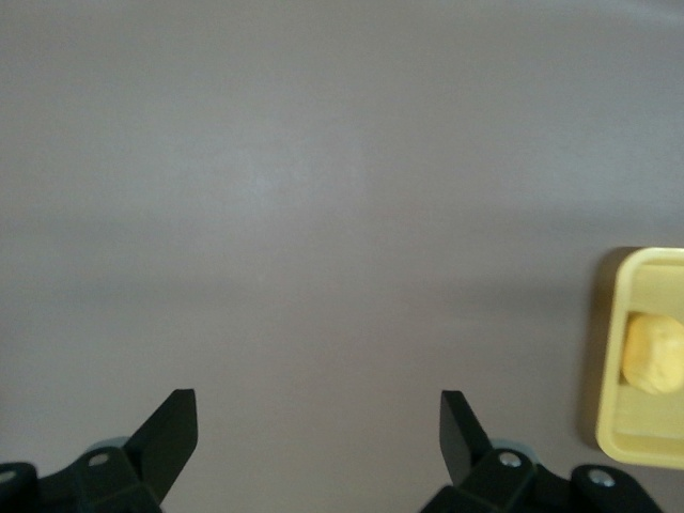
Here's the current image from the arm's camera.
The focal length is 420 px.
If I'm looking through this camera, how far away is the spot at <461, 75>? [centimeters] 48.3 cm
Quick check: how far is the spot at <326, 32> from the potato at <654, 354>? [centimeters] 53.3 cm
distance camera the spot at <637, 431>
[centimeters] 51.1 cm
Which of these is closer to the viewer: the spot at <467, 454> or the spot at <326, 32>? The spot at <467, 454>
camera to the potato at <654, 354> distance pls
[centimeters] 45.7 cm
